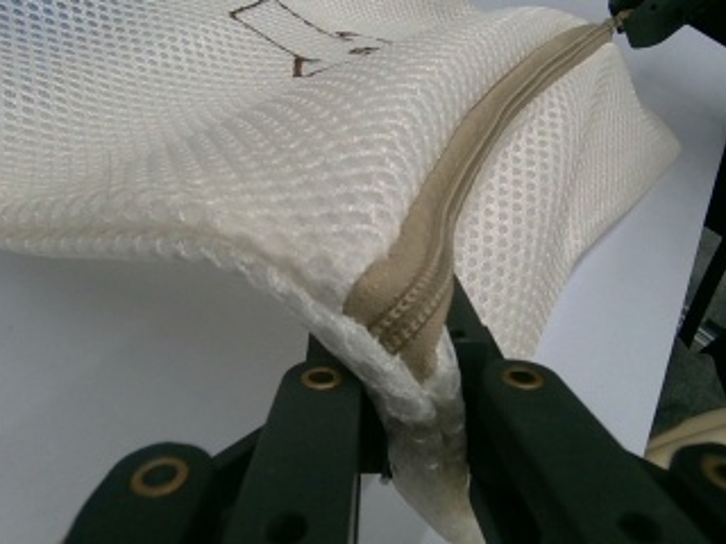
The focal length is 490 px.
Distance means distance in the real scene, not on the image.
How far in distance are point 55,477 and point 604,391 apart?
181 mm

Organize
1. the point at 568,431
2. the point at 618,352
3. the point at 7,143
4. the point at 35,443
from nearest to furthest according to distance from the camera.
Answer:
1. the point at 568,431
2. the point at 35,443
3. the point at 7,143
4. the point at 618,352

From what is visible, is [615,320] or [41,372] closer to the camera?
[41,372]

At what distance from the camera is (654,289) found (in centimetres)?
23.1

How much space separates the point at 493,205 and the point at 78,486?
0.440 feet

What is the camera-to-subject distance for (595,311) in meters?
0.210

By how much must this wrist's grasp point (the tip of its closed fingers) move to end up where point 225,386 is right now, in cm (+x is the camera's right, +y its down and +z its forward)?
(-4.6, 2.7, 3.0)

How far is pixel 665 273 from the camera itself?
0.240 meters

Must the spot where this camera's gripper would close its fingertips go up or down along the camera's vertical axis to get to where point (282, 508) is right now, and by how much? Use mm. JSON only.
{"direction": "down", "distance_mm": 19}

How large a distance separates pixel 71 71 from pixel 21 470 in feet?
0.476

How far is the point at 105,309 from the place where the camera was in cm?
14.5

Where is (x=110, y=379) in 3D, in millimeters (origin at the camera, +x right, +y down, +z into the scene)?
(-70, 30, 133)

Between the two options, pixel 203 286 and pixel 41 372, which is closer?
pixel 41 372

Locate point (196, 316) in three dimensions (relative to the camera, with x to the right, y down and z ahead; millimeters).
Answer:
(-53, 14, 154)

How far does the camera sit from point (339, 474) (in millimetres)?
56

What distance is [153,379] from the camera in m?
0.137

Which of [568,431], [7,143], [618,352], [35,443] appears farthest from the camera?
[618,352]

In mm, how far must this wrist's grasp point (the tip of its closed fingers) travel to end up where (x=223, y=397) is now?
62

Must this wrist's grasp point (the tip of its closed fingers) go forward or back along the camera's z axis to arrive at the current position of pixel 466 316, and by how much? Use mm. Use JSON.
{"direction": "back", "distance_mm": 22}

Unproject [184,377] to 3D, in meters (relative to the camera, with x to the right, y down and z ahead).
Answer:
(-0.052, 0.031, 0.140)

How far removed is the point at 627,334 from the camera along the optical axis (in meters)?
0.209

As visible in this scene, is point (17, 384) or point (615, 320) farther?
point (615, 320)

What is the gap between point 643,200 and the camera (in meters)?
0.271

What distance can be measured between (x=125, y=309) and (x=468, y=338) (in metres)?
0.110

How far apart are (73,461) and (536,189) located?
0.156m

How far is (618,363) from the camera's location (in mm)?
198

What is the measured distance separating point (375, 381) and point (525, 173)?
0.367 ft
